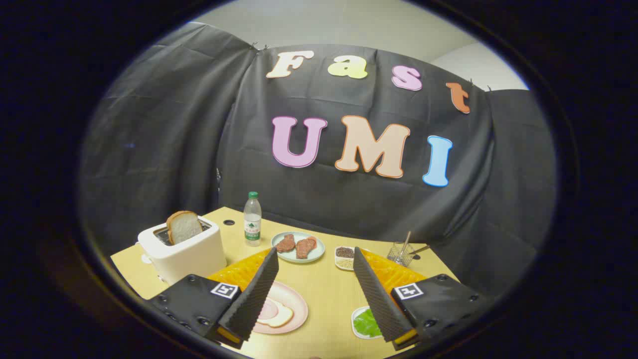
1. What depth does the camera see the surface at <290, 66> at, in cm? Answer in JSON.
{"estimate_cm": 79.2}
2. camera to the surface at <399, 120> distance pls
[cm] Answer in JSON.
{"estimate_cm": 74.9}
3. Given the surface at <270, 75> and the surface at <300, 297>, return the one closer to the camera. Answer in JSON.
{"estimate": "surface at <300, 297>"}
